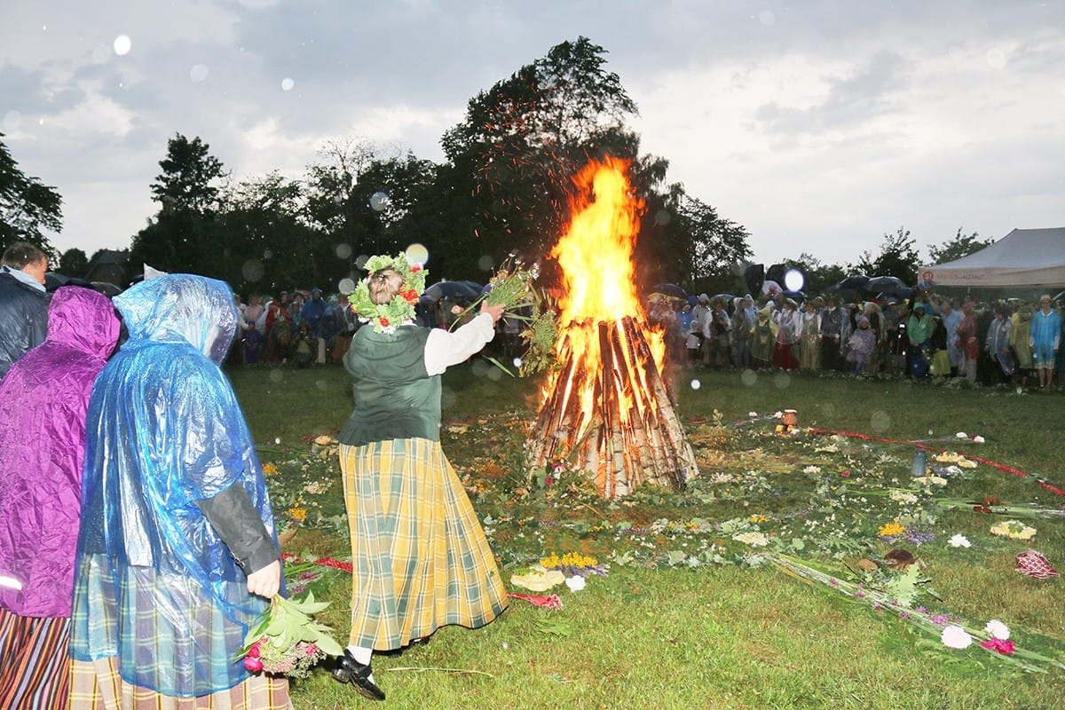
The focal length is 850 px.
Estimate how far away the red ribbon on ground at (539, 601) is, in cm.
586.3
